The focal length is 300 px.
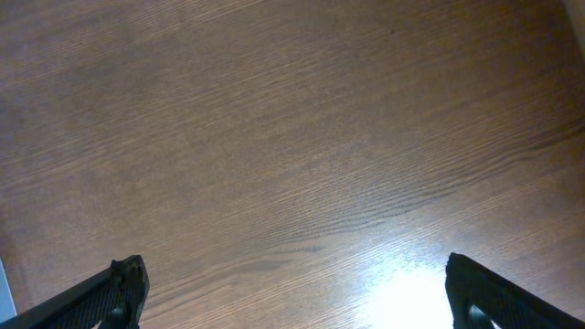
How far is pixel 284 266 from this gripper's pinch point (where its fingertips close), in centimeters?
23.8

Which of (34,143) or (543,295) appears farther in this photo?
(543,295)

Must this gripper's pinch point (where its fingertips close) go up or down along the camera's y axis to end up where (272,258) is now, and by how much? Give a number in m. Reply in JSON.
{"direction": "down", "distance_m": 0.067}

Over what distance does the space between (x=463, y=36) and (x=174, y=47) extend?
329mm

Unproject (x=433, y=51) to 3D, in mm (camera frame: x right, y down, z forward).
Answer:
(165, -128, 338)

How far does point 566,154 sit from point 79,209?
0.551m

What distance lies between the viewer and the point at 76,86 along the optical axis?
1.015 feet

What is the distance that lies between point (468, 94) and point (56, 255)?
482 mm

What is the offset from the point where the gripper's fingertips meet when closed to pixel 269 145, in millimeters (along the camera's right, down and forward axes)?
(-22, -54, 227)

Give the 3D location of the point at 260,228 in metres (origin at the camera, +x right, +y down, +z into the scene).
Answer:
(-0.032, 0.070, 0.319)

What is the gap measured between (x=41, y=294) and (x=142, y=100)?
224 millimetres

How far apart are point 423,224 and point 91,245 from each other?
358 mm

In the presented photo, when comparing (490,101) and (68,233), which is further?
(490,101)

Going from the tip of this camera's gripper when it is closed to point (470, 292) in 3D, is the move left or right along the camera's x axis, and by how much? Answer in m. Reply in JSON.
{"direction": "right", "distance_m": 0.047}

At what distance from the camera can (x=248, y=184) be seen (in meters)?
0.319

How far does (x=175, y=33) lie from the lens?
0.318 m

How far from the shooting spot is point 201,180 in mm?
316

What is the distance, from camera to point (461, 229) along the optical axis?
33.5cm

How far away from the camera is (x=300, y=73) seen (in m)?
0.326

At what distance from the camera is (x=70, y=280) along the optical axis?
0.995ft

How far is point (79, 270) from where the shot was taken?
11.98 inches

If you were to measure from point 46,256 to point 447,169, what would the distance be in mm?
440

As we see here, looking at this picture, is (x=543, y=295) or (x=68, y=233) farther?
(x=543, y=295)

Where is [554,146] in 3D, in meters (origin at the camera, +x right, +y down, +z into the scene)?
(0.312, -0.020, 0.346)

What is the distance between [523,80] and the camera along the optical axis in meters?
0.345
